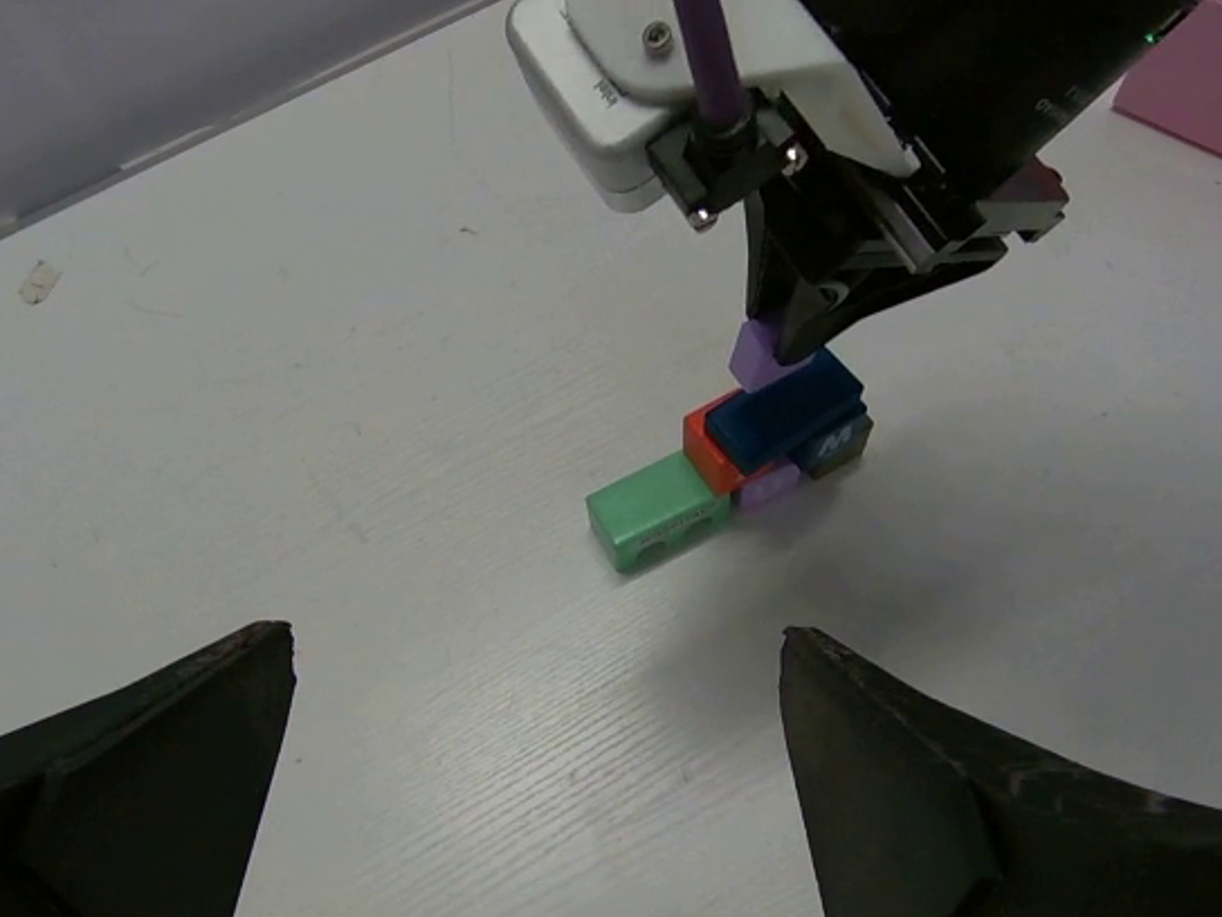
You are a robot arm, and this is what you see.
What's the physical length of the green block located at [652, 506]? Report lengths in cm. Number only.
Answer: 5.5
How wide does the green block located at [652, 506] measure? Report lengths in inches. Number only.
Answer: 1.5
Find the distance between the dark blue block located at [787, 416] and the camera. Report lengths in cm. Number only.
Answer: 35.6
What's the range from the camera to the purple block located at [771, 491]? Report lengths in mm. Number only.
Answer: 409
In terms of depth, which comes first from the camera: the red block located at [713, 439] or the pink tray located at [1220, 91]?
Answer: red block
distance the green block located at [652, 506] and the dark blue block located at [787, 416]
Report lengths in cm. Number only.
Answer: 7.4
